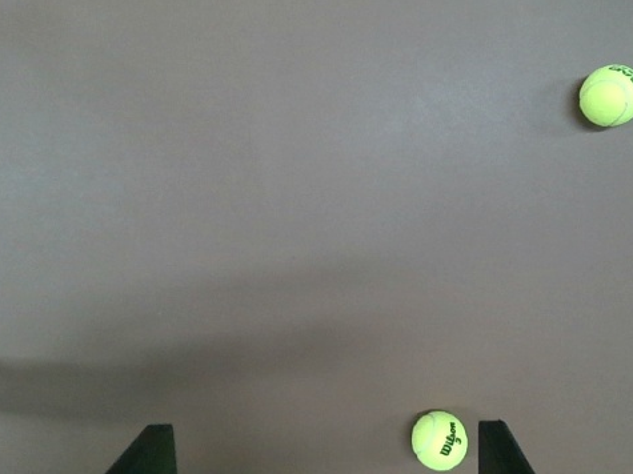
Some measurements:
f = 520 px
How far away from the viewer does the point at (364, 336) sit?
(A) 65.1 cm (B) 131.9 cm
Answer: (A)
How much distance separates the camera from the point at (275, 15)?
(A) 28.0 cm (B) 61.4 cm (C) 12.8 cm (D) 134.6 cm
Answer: (B)
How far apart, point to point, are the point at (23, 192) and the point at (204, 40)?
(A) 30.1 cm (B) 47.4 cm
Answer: (A)
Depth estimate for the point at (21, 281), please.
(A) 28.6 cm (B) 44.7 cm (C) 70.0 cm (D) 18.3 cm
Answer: (C)
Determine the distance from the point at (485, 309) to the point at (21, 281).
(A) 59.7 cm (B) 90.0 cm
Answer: (A)
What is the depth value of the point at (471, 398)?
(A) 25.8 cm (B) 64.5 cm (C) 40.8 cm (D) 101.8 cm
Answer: (B)
